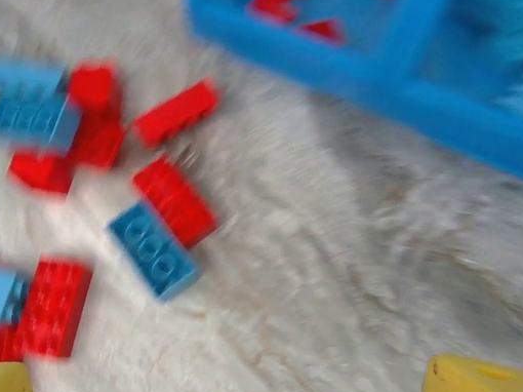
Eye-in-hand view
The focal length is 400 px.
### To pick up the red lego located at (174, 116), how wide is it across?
23 mm

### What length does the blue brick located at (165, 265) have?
66 mm

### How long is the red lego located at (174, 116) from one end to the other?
64 mm

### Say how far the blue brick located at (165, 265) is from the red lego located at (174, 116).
107 mm

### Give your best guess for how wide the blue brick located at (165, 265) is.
31 mm

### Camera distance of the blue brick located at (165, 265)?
262 mm

